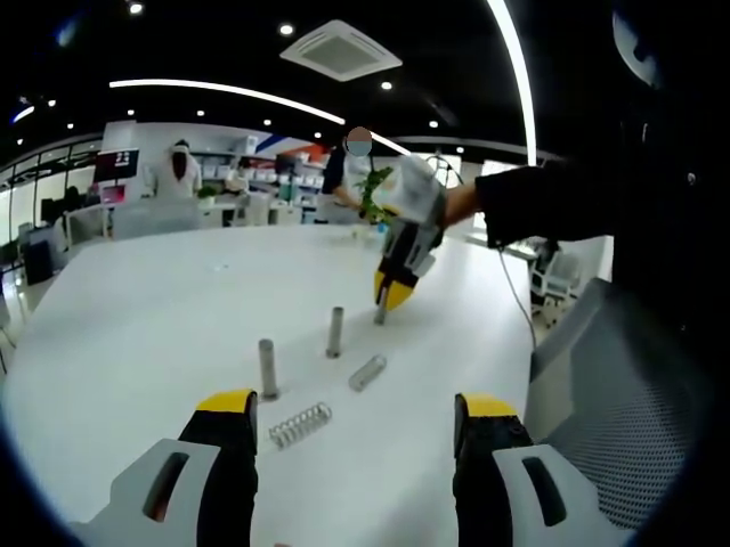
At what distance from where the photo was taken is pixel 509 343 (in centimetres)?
33.5

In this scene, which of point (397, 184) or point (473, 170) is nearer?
point (397, 184)

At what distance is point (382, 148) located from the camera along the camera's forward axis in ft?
16.399

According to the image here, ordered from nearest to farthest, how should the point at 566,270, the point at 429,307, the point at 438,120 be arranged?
1. the point at 429,307
2. the point at 566,270
3. the point at 438,120

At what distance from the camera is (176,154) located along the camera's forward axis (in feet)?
4.885

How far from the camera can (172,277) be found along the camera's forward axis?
38.9 centimetres

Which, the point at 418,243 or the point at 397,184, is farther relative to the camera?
the point at 418,243

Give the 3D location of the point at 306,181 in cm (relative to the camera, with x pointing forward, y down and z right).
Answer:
(465.0, -210.6, -116.8)

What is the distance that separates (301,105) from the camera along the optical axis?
336.3 cm

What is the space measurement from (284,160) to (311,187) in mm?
1035

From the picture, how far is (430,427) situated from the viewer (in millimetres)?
177

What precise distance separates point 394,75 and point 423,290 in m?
3.445

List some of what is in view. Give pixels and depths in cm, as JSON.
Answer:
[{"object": "springs", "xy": [300, 425], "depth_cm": 15.7}]

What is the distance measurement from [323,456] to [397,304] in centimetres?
21.8

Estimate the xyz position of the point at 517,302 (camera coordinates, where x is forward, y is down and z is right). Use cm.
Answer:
(55.0, 5.4, 41.4)

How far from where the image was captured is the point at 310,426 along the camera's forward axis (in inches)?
6.39

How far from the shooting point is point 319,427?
16.7 centimetres

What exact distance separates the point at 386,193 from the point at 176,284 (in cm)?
40.8
